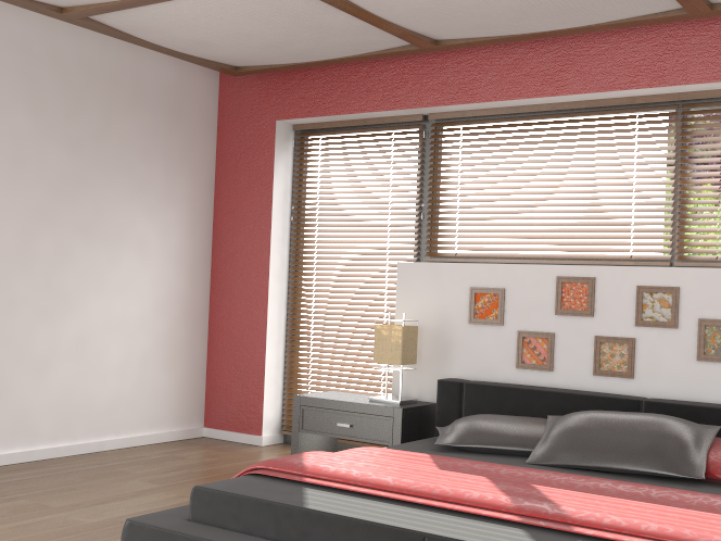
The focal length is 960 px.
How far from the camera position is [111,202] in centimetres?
567

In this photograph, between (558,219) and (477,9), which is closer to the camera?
(477,9)

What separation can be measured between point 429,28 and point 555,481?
2433 mm

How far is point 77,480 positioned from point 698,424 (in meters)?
2.94

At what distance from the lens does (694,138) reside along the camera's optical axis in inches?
198

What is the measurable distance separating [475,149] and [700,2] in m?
1.62

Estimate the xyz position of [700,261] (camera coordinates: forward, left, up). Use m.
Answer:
(5.00, -1.71, 0.05)

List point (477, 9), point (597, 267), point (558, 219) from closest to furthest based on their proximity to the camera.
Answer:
point (477, 9)
point (597, 267)
point (558, 219)

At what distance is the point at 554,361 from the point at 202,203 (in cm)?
260

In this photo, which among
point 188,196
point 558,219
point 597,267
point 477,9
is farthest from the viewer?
point 188,196

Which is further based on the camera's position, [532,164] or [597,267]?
[532,164]

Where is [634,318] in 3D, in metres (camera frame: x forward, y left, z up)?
(4.85, -1.35, -0.24)

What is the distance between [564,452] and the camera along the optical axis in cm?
412

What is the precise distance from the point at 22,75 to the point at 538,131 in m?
2.86

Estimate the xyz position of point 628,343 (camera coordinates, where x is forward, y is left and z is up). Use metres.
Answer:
(4.86, -1.32, -0.36)

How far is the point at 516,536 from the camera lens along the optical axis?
2868 millimetres

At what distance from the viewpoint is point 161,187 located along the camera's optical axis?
604cm

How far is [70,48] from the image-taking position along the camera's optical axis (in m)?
5.38

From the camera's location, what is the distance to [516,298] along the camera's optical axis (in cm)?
518

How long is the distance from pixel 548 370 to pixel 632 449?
3.53 ft

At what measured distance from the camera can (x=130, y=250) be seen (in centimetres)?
582

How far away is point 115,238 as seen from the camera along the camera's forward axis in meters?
5.71

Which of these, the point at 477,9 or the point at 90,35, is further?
the point at 90,35
